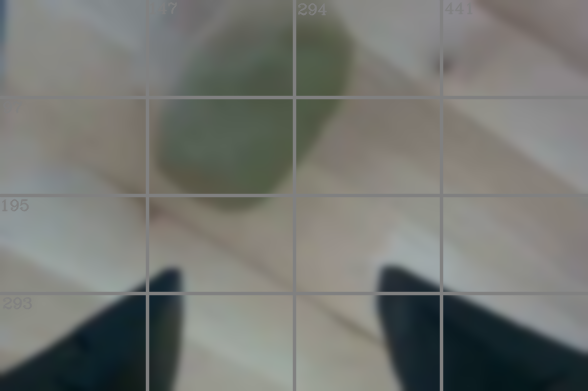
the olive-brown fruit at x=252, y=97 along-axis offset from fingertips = 59 mm
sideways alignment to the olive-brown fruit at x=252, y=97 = left: 9 mm
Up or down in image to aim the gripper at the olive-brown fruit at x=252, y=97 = up
